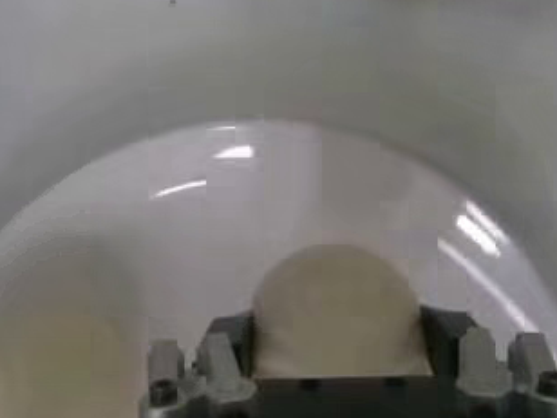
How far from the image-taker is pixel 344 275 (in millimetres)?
233

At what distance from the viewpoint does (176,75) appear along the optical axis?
0.30 metres

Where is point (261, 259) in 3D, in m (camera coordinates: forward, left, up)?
(0.291, 0.008, -0.024)

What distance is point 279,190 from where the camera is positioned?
284 mm

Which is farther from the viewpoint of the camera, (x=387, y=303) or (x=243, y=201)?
(x=243, y=201)

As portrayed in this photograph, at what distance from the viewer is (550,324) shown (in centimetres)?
27.7

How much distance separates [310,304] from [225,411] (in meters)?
0.09

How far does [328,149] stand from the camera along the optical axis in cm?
27.6

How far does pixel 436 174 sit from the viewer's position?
0.27m

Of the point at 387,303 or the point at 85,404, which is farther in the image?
the point at 85,404

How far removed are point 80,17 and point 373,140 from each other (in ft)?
0.53

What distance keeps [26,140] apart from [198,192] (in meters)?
0.09

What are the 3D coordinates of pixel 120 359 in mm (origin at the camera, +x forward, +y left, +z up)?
(285, 73, -70)

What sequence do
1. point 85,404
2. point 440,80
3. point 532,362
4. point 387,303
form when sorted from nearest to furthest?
1. point 532,362
2. point 387,303
3. point 85,404
4. point 440,80

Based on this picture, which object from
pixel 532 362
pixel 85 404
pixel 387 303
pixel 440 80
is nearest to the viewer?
pixel 532 362

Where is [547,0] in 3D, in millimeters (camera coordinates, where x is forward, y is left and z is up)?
(304, -143, 111)

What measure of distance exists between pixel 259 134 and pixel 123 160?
0.203ft

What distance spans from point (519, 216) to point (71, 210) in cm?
21.8

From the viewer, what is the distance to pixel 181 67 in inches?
11.97

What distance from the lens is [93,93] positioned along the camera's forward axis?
0.30 m

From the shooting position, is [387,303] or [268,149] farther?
[268,149]

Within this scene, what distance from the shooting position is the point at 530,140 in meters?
0.30

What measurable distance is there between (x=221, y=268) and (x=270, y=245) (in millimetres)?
26
